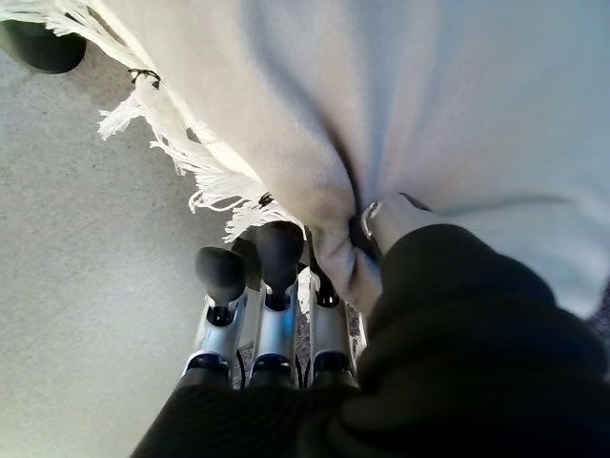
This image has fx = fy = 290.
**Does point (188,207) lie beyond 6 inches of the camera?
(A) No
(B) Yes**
B

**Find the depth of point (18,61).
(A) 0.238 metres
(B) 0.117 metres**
A

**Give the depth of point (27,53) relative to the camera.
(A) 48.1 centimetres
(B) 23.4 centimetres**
B

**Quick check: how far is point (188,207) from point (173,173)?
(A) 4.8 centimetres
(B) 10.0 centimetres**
A

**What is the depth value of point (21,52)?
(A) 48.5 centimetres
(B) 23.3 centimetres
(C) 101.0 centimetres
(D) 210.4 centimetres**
B

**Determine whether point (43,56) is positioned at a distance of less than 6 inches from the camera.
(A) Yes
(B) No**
B

